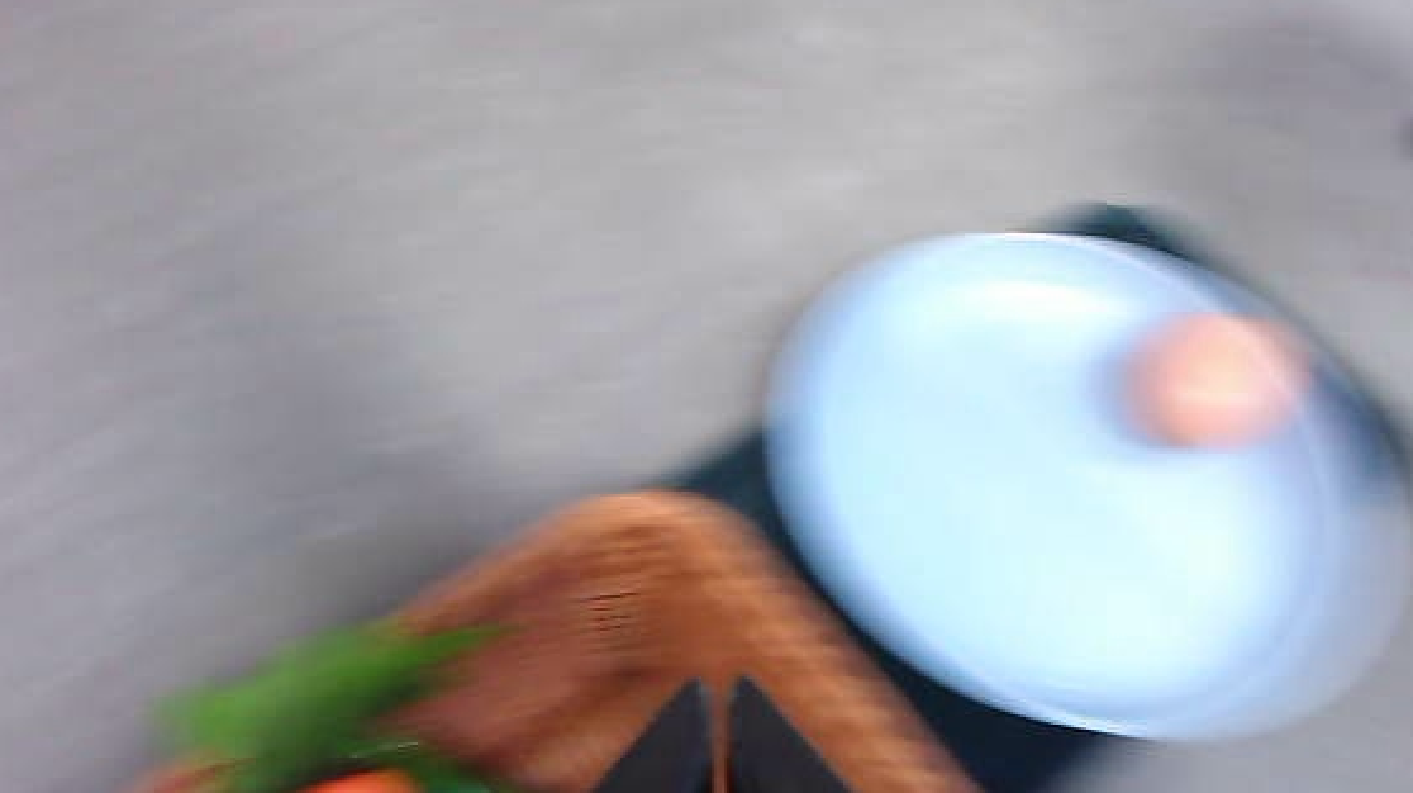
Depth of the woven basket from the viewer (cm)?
37.5 cm.
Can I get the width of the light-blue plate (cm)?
24.6 cm.
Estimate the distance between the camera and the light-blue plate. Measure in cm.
42.4 cm.
